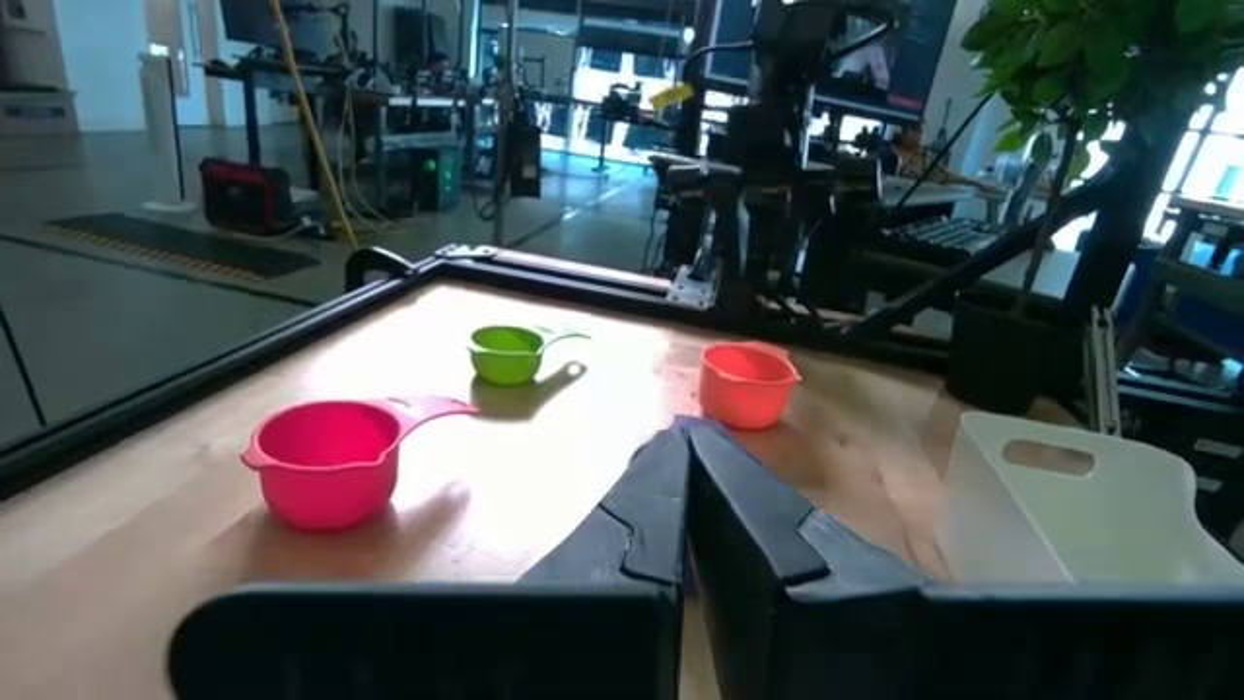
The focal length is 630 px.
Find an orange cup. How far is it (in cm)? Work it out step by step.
Location: (759, 397)
Opposite edges: (700, 385), (795, 385)
Apparent span = 795 − 700 = 95 px
True span ≈ 8.0 cm
Distance from the camera = focal length × true span ÷ apparent span = 630 × 8.0 ÷ 95 = 53.1 cm
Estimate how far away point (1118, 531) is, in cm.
40.1
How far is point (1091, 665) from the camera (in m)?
0.035
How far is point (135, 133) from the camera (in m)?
5.227
